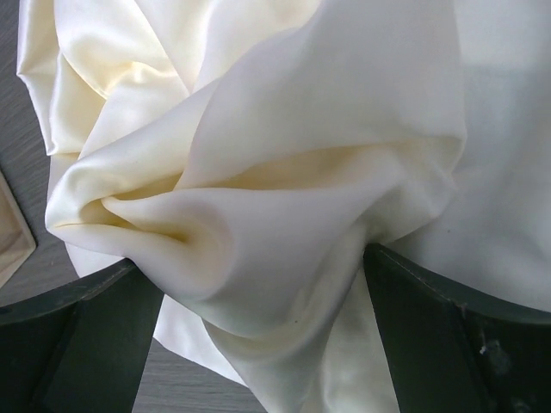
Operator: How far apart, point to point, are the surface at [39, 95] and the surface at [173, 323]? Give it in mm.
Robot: Roughly 141 mm.
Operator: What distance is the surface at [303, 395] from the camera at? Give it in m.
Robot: Roughly 0.136 m.
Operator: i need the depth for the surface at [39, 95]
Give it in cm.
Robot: Roughly 17.7 cm.
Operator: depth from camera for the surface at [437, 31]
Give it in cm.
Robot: Roughly 10.7 cm.
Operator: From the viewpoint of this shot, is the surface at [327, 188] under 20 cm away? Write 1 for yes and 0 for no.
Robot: 1
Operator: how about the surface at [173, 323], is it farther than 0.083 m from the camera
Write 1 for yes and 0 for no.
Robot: 1
